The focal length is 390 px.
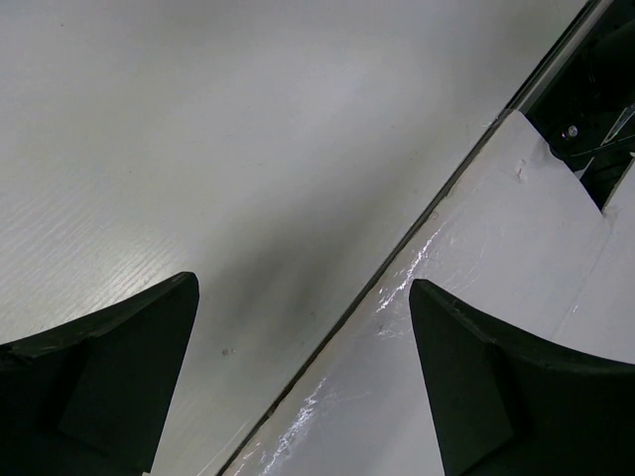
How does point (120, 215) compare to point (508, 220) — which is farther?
point (508, 220)

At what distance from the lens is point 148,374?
110 mm

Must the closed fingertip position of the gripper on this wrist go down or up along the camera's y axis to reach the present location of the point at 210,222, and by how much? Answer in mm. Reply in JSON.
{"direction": "up", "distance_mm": 29}

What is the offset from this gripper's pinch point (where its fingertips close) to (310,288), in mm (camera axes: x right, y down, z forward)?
(1, 15, 116)

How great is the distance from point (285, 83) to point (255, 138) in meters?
0.05

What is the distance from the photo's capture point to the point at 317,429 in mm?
255

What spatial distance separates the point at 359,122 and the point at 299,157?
5.6 cm

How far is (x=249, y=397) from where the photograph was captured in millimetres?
246

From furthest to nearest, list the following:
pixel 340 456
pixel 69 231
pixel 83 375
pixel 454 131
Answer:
pixel 454 131
pixel 340 456
pixel 69 231
pixel 83 375

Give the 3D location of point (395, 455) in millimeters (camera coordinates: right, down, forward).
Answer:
(54, 149, 269)

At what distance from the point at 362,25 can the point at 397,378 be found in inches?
10.51

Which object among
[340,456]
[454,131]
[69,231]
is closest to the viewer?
[69,231]

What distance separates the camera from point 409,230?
29.3 centimetres

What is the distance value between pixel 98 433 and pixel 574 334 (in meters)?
0.36

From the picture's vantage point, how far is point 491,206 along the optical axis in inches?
12.35

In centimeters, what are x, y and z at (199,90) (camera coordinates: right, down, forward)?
(-7.8, -10.1, 25.9)

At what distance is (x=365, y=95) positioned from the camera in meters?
0.29

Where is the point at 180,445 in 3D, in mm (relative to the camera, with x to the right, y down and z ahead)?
(-83, 123, 232)

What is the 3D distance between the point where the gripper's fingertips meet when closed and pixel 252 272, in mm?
112

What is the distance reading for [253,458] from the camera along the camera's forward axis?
9.51 inches

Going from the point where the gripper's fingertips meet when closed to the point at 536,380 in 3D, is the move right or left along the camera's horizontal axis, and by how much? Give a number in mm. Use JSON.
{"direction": "right", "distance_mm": 42}

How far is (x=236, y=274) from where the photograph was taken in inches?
9.94

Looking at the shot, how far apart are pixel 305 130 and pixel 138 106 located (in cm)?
11.0

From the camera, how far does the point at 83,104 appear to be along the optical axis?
23.7 cm

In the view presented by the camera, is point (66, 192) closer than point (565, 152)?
Yes

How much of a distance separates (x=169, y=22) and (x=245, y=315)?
0.661 ft

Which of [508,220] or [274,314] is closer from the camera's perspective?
[274,314]
